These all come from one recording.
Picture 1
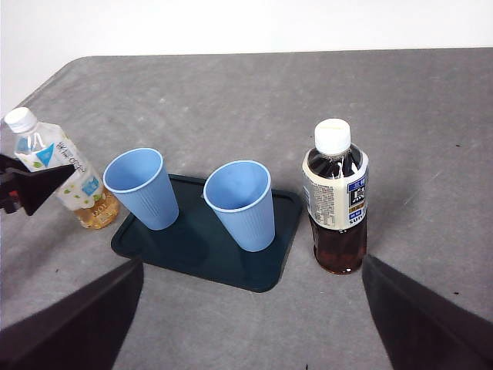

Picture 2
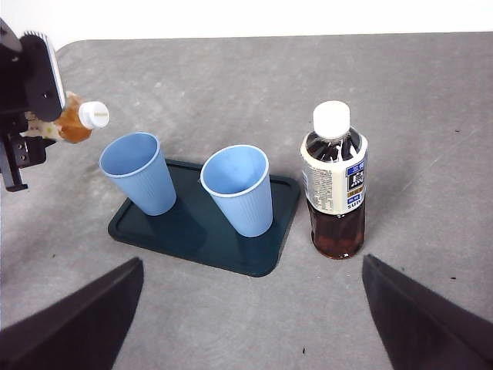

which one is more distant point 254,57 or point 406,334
The farther one is point 254,57.

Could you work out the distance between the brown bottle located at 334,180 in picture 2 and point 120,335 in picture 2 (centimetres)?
Around 24.5 centimeters.

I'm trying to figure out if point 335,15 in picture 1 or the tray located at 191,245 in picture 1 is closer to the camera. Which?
The tray located at 191,245 in picture 1.

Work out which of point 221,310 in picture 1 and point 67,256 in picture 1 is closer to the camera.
point 221,310 in picture 1

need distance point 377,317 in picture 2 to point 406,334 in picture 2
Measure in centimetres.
Around 1.6 centimeters.

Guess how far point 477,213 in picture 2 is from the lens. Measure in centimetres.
I'd say 43.1 centimeters.

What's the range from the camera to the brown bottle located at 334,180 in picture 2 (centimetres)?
31.7 centimeters from the camera.

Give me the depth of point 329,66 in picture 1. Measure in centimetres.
About 73.7 centimeters.

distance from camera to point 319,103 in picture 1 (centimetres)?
Approximately 66.1 centimeters.

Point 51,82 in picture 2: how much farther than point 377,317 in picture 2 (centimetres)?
Roughly 17.0 centimeters.

